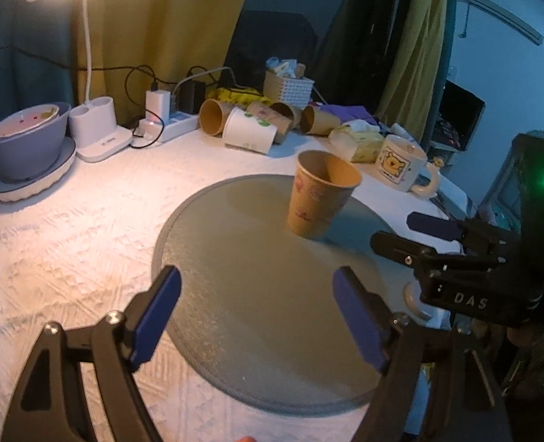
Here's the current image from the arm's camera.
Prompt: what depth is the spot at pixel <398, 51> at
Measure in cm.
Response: ~82cm

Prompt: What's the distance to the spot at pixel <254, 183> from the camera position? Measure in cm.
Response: ~33cm

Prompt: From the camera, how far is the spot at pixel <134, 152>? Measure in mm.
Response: ~334mm

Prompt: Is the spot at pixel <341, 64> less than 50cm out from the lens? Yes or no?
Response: no

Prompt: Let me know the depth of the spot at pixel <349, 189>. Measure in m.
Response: ~0.22m

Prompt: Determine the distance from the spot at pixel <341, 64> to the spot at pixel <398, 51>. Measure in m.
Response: ~0.33m

